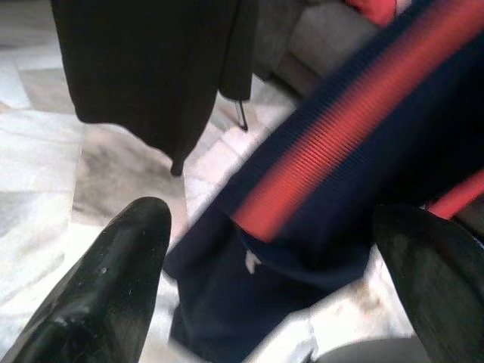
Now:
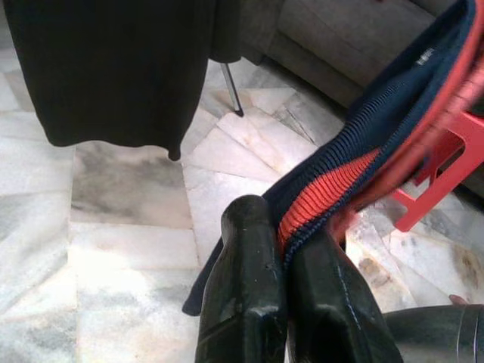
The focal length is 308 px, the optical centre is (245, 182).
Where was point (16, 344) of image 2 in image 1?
[5, 341]
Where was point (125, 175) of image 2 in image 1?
[127, 180]
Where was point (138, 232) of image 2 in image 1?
hidden
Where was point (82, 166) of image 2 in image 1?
[86, 169]
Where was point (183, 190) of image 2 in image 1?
[183, 200]
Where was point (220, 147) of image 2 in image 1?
[222, 160]
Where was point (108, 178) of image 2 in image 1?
[111, 183]
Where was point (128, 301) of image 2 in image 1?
hidden
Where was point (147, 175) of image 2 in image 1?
[148, 182]
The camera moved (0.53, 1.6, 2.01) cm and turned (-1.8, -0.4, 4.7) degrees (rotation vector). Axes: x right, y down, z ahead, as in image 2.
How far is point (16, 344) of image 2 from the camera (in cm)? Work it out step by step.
Same point in image 1: (5, 341)
Lens distortion: small
Without the rotation = (5, 341) rotated by (1.8, 0.4, -4.7) degrees = (25, 347)
Disparity in x = 25 - 16 = 9 px, too small to triangulate
Depth by eye ~ 59.1 cm
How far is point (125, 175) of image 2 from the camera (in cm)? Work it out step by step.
Same point in image 1: (127, 180)
Lens distortion: small
Without the rotation = (127, 180) rotated by (1.8, 0.4, -4.7) degrees = (129, 180)
Disparity in y = 180 - 175 = 5 px, too small to triangulate
Depth by eye ~ 88.0 cm
